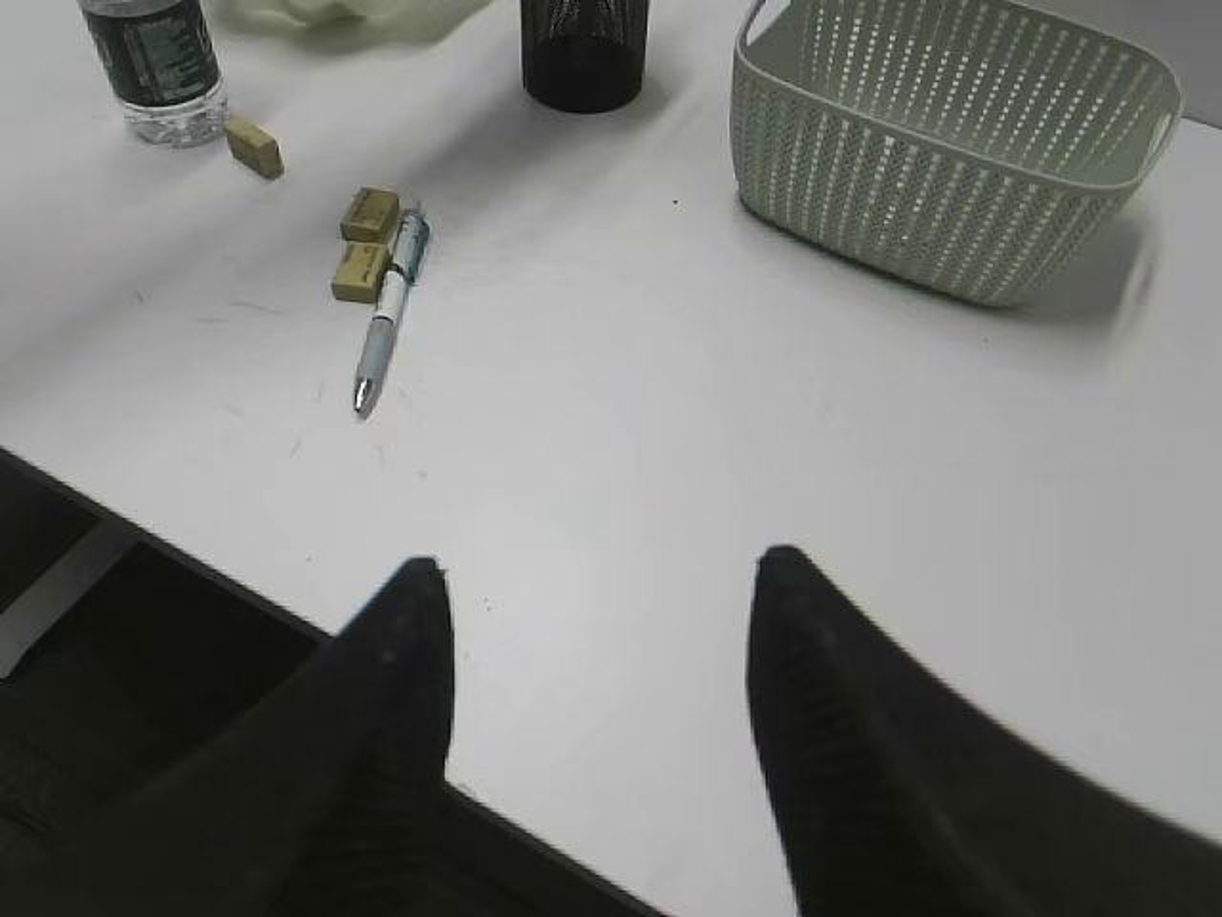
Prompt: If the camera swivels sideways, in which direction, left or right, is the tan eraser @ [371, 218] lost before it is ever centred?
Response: right

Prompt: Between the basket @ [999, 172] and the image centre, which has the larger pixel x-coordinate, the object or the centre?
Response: the object

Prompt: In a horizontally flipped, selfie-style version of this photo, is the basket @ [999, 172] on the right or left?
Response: left

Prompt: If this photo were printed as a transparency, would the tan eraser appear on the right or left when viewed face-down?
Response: right

